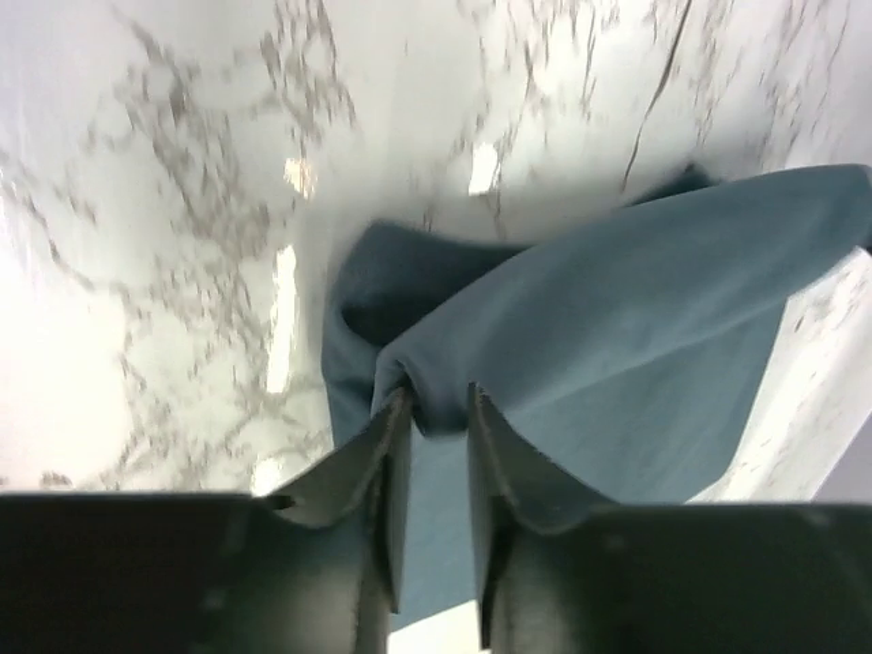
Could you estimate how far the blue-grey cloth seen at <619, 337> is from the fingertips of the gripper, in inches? 3 inches.
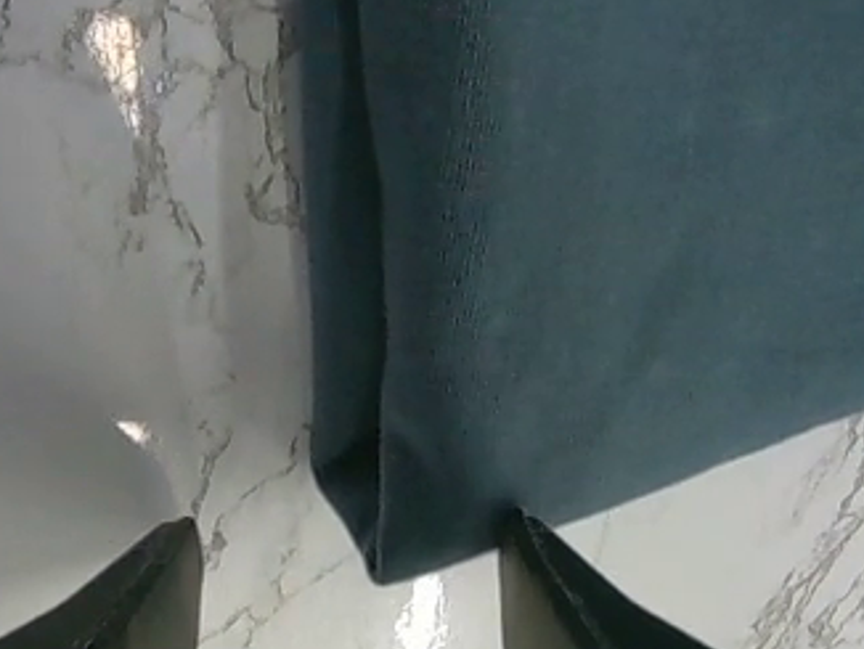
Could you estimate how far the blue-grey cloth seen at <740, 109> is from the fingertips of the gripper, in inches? 3 inches.
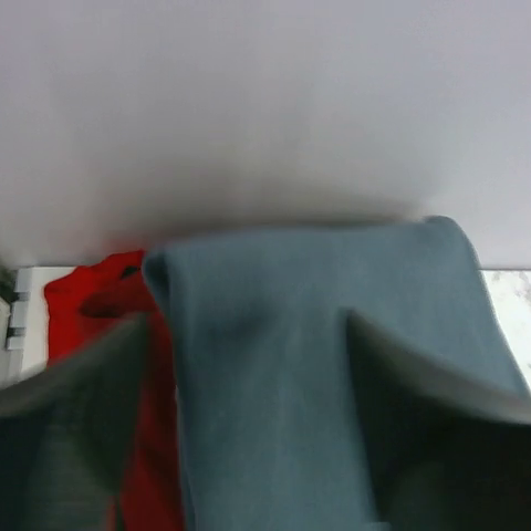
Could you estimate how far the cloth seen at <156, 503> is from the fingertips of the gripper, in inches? 6 inches.
